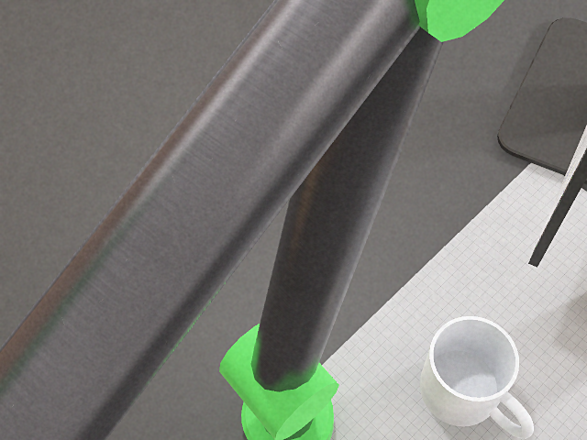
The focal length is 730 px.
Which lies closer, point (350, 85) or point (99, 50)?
point (350, 85)

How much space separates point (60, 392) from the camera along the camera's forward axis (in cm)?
23.3

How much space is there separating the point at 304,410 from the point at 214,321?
221 millimetres

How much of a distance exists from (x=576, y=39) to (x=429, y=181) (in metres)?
0.269

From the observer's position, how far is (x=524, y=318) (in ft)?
2.369

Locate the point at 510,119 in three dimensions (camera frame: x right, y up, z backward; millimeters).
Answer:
(245, 114, -827)

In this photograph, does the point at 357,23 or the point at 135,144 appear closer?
the point at 357,23

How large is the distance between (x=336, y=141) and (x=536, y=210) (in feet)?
1.650

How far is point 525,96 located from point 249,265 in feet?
1.225

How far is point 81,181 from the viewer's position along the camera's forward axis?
83.0 centimetres

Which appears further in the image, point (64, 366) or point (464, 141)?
point (464, 141)

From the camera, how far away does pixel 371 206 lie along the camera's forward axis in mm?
377

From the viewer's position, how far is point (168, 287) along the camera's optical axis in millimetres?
240

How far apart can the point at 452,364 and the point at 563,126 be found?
0.310m

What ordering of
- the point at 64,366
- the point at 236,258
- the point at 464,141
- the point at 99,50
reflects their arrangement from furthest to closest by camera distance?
the point at 99,50, the point at 464,141, the point at 236,258, the point at 64,366

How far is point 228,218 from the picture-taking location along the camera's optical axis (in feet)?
0.800

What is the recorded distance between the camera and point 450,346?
691mm

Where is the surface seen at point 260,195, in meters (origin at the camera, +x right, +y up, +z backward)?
(-0.011, 0.008, -0.247)

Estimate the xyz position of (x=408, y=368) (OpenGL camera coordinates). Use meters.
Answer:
(0.111, -0.143, -0.704)

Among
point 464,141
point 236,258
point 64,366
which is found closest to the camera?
point 64,366

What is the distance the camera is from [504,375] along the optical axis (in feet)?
2.143

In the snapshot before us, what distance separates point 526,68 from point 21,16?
64.7 centimetres

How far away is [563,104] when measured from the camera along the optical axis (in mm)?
834
